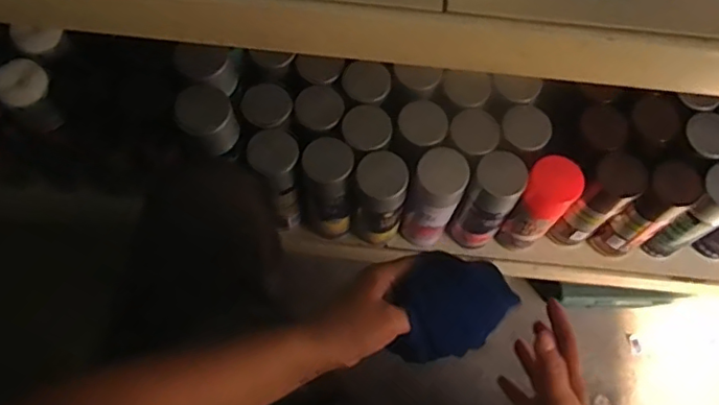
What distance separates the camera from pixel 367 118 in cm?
74.5

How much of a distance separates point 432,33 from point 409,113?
337mm

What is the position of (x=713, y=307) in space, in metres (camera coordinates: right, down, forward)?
(0.595, 0.177, 1.021)

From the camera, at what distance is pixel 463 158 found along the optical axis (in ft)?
2.36

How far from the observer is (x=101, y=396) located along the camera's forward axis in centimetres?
40.4

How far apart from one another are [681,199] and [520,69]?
16.72 inches

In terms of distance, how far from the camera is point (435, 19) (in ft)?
1.30

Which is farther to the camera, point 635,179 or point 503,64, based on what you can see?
point 635,179

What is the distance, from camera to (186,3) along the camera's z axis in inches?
15.86

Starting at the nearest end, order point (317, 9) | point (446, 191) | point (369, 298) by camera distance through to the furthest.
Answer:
1. point (317, 9)
2. point (369, 298)
3. point (446, 191)

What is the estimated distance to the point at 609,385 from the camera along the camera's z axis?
0.98 meters

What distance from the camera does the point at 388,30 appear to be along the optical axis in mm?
409

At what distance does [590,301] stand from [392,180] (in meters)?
0.49

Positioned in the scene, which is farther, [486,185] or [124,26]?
[486,185]

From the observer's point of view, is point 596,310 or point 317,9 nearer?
point 317,9

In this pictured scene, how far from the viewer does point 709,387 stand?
98.5 centimetres

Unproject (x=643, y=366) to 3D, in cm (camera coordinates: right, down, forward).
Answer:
(47.2, 27.4, 101.0)

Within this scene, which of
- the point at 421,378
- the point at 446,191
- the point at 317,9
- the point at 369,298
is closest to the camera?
the point at 317,9

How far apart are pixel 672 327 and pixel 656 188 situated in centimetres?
40.4

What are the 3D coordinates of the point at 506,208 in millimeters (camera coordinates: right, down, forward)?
(185, 7, 763)

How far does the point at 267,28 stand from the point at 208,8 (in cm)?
4.0

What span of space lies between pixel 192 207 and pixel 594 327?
68.5 centimetres

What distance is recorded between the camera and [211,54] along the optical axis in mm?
670
